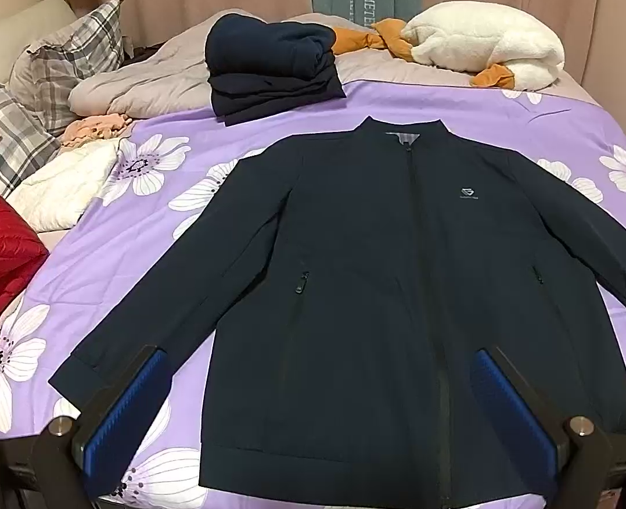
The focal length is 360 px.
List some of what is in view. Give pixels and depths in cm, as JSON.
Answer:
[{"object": "navy jacket", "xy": [383, 286], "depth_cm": 42.9}, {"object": "white plush pillow", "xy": [493, 36], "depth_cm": 71.9}]

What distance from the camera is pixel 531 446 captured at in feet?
0.219

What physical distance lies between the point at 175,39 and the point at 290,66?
0.738 m

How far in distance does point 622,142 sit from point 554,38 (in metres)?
0.344

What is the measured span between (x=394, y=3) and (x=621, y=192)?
1164mm

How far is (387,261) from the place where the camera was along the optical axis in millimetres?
458

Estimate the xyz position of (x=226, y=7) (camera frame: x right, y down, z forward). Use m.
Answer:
(-0.383, -1.055, 1.241)

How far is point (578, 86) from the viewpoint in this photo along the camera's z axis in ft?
2.704

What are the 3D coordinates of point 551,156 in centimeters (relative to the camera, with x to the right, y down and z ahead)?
(52.3, -21.5, 64.0)

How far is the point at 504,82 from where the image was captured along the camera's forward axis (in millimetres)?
769

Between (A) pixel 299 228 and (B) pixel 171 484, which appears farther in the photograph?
(A) pixel 299 228

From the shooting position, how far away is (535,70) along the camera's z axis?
0.745 metres

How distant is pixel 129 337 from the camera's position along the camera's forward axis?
15.15 inches

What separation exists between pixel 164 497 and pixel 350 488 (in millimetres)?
192

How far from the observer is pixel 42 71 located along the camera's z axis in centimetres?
69.4

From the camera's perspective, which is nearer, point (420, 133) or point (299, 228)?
point (299, 228)

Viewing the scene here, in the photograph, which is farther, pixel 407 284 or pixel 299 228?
pixel 299 228

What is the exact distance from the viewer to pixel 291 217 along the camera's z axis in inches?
20.66
